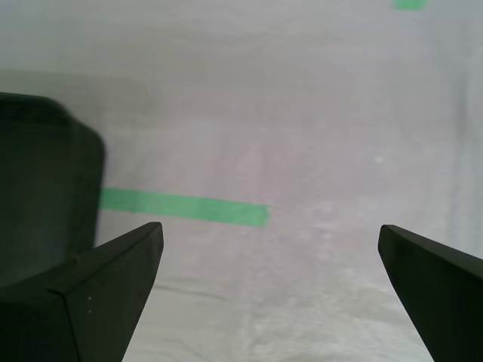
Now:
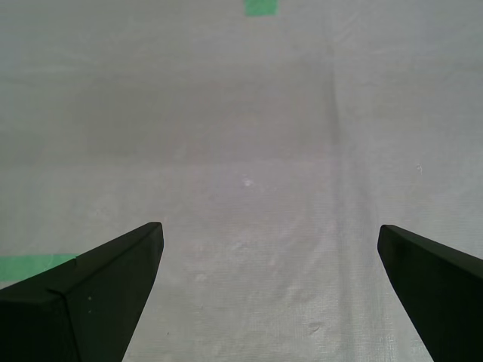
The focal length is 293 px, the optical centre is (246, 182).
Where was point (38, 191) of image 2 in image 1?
[191, 141]
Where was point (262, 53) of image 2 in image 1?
[403, 46]
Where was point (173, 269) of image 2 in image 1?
[306, 226]
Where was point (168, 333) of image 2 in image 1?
[295, 280]
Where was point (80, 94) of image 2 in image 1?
[236, 58]
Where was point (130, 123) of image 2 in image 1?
[279, 91]
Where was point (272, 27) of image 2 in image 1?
[416, 22]
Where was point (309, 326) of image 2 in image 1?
hidden
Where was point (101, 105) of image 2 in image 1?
[255, 71]
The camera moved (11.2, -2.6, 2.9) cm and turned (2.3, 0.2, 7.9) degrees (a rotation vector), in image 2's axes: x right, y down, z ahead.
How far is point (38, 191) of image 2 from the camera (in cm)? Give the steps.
Match in image 1: (191, 141)
Lens distortion: small
Corrected for the turn = (191, 141) rotated by (-2.3, -0.2, -7.9) degrees = (186, 161)
Disparity in x = 186 - 38 = 148 px
Pixels from centre = 186 - 246 = -60 px
Depth = (focal length * move right - pixels from centre * move ahead) / disparity = (293 * 11.2 - (-60) * 2.9) / 148 = (3281.6 - (-174)) / 148 = 3455.6 / 148 = 23.3 cm
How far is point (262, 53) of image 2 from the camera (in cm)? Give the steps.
Match in image 1: (403, 46)
Lens distortion: small
Corrected for the turn = (403, 46) rotated by (-2.3, -0.2, -7.9) degrees = (380, 41)
Disparity in x = 380 - 262 = 118 px
Pixels from centre = 380 - 246 = 134 px
Depth = (focal length * move right - pixels from centre * move ahead) / disparity = (293 * 11.2 - 134 * 2.9) / 118 = (3281.6 - 388.6) / 118 = 2893 / 118 = 24.5 cm
